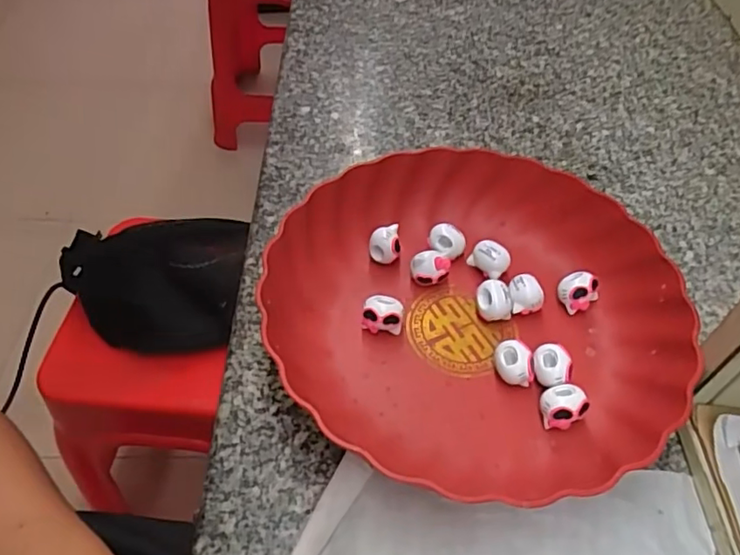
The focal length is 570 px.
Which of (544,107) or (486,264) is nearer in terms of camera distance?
(486,264)

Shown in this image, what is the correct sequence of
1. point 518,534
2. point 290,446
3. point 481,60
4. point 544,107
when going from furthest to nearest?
point 481,60 → point 544,107 → point 290,446 → point 518,534

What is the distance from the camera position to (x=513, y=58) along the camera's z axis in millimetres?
597

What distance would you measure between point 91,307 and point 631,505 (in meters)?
0.588

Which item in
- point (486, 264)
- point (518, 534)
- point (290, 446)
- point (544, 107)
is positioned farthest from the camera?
point (544, 107)

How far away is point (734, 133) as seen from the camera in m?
0.522

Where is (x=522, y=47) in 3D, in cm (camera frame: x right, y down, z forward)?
(16.3, -24.7, 61.3)

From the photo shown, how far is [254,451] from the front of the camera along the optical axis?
1.028 ft

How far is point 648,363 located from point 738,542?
98mm

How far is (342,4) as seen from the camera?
0.670 metres

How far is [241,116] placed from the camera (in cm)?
175.5

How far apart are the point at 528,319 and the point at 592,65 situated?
1.169ft

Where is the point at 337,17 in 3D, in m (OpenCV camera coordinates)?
(-0.037, -0.294, 0.647)

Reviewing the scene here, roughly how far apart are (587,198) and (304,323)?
0.209m

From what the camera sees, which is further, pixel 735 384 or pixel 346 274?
pixel 346 274

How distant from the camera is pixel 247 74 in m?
2.083

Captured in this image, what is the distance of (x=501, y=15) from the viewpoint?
658mm

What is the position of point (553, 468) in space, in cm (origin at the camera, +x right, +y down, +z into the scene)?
(9.9, 10.3, 31.0)

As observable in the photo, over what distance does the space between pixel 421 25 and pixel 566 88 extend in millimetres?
182

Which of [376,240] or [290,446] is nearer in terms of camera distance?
[290,446]

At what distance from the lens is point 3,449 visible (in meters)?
0.282

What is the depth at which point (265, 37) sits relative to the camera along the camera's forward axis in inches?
77.55
